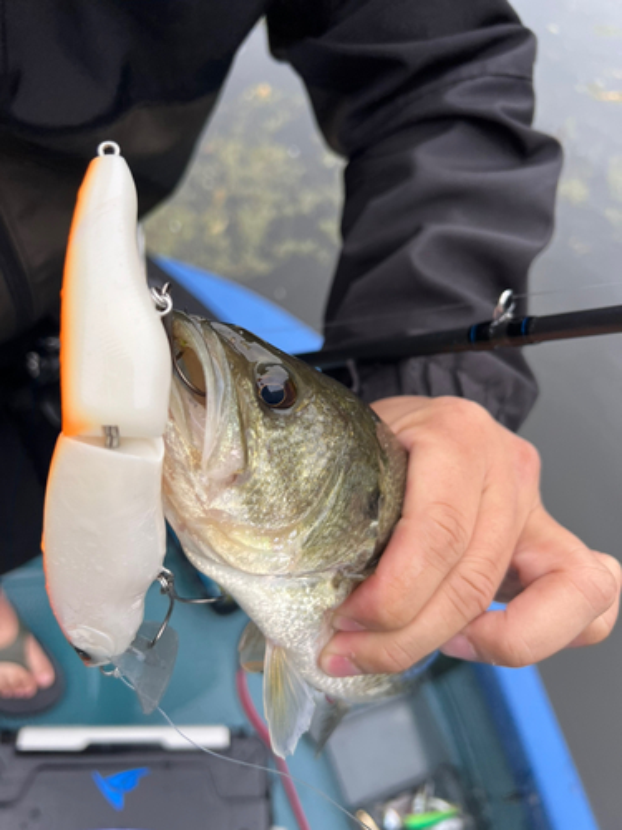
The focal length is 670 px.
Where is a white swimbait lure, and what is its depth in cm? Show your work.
Location: (108, 425)
Endpoints: (98, 664), (108, 141)
Apparent size = √((108 − 98)² + (664 − 141)²) = 523 px
Real size ≈ 16.5 cm
Distance from the camera = focal length × real size / apparent size = 670 × 16.5 / 523 = 21.1 cm
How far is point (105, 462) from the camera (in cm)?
21.0
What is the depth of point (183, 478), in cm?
27.8
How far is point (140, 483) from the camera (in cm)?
21.9
